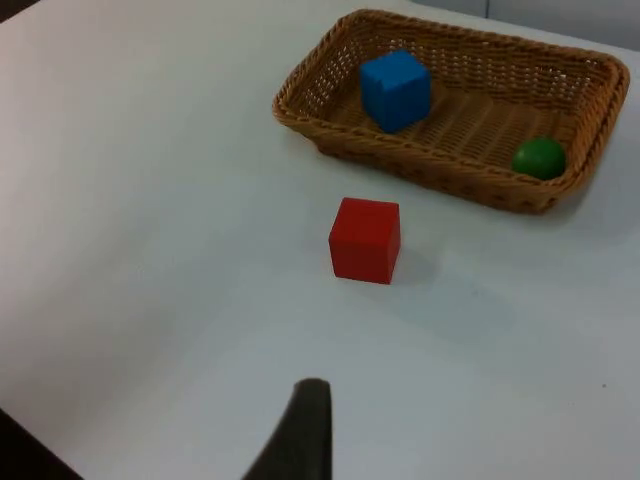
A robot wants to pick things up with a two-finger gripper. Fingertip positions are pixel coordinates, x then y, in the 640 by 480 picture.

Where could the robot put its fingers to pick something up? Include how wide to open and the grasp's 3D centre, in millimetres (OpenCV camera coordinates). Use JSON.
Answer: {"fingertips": [[326, 240], [409, 251]], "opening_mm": 70, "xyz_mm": [39, -9, 500]}

